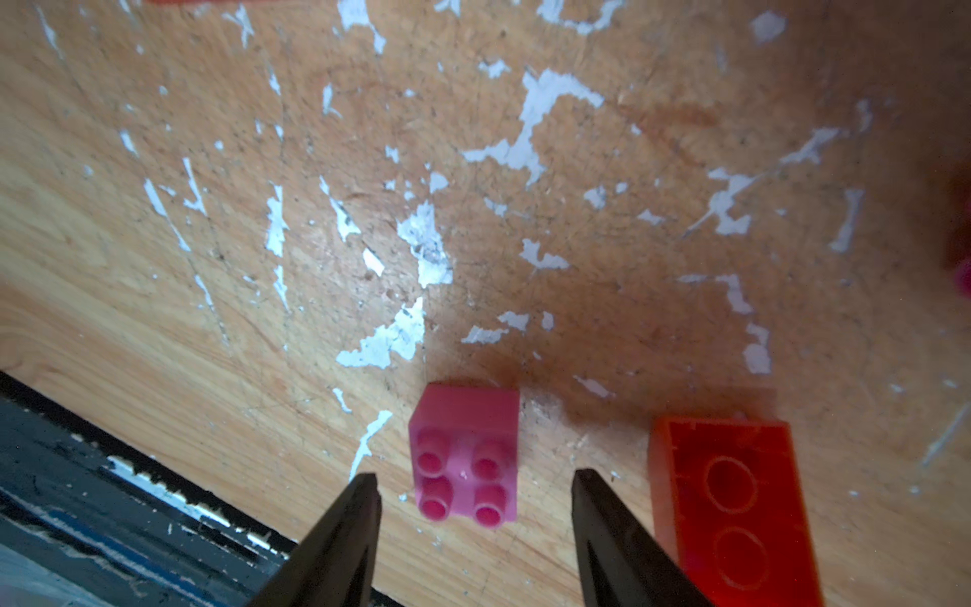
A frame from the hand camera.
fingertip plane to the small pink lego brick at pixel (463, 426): 0.7cm
